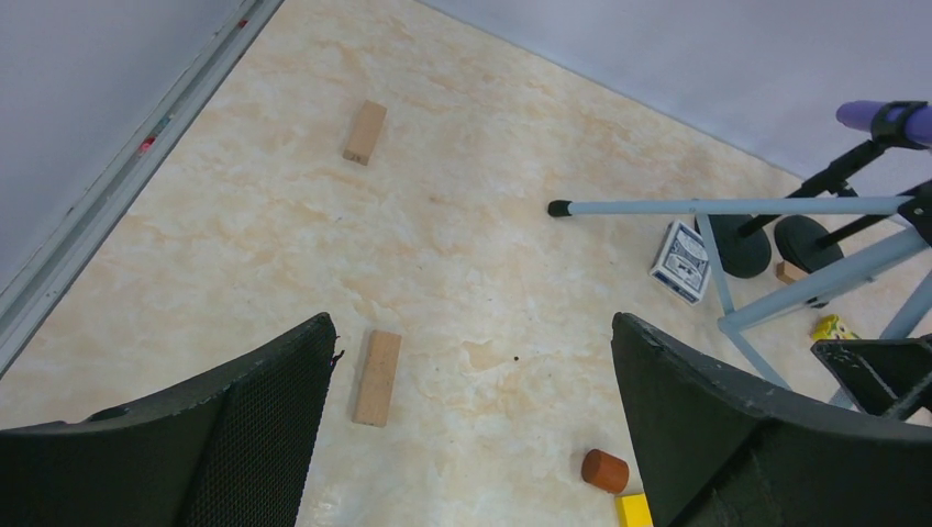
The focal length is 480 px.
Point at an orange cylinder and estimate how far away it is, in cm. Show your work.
Pixel: (607, 472)
Edges: (584, 462), (628, 481)
Apparent span = sqrt((628 - 584)^2 + (481 - 462)^2) = 48 px
Real span: about 3.9 cm
Depth = focal length * real span / apparent span = 480 * 3.9 / 48 = 39.0 cm
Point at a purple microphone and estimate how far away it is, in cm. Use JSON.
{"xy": [855, 114], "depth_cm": 50.7}
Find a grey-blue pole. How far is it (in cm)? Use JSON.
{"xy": [903, 244], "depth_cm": 35.0}
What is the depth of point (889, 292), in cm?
70.2
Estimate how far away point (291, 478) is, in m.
0.113
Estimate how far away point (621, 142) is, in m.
0.651
